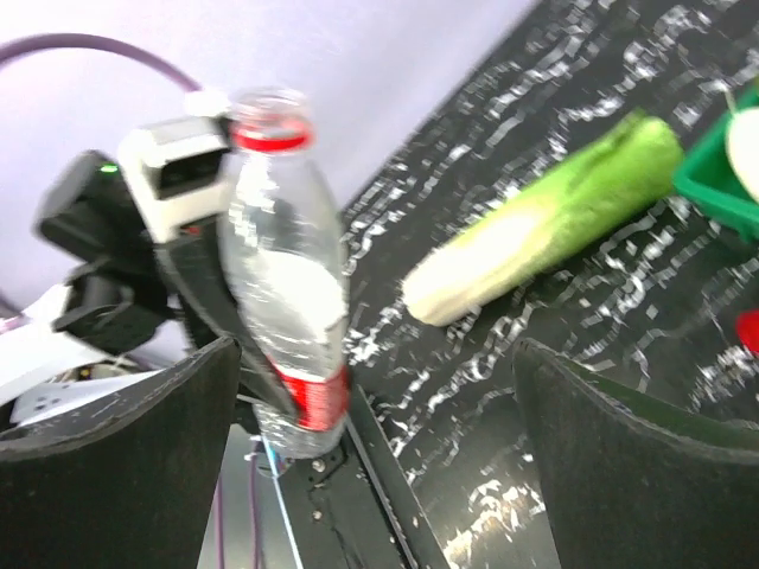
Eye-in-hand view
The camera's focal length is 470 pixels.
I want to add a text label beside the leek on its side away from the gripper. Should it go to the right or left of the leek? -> Right.
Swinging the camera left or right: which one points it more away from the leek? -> Left.
